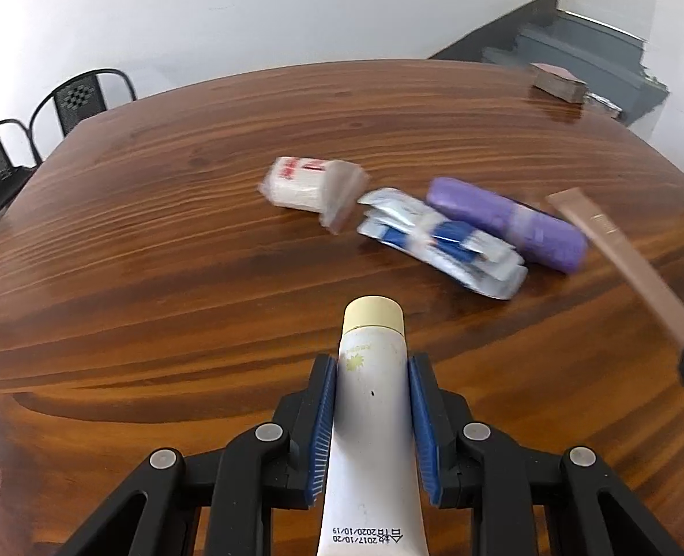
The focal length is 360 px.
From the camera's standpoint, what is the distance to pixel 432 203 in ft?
0.718

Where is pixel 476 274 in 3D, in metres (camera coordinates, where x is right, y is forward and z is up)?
(0.071, 0.179, 0.002)

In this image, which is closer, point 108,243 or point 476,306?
point 476,306

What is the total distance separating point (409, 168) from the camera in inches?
11.59

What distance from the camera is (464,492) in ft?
0.222

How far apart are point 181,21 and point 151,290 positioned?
5.763ft

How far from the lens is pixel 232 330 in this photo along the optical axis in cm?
18.7

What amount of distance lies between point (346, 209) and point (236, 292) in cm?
9.4

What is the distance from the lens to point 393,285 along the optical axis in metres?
0.205

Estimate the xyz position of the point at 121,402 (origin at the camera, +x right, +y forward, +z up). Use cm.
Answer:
(-12.0, 15.6, -6.7)

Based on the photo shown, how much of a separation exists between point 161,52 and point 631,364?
2.000 m

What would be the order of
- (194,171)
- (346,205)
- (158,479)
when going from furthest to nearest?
(194,171) > (346,205) > (158,479)

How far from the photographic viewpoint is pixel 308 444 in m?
0.080

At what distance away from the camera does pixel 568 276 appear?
20.4 cm

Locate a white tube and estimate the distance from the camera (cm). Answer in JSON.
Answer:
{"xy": [371, 443], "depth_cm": 9.8}

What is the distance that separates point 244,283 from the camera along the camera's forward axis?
0.690ft

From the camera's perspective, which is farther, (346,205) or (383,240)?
(346,205)

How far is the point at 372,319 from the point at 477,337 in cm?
8.1
